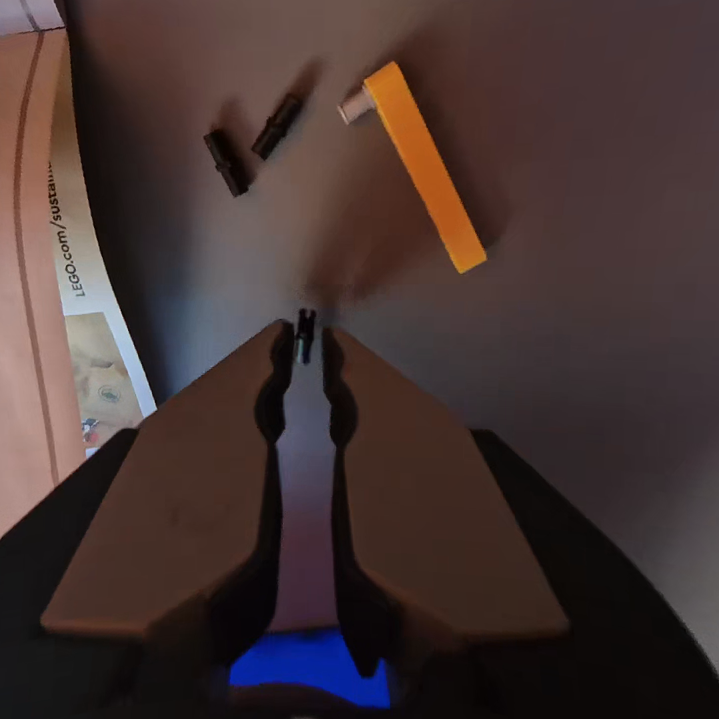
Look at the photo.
the spot at column 539, row 618 depth value:
7 cm
the spot at column 171, row 141 distance from viewpoint:
13 cm
the spot at column 427, row 328 distance from viewpoint:
17 cm
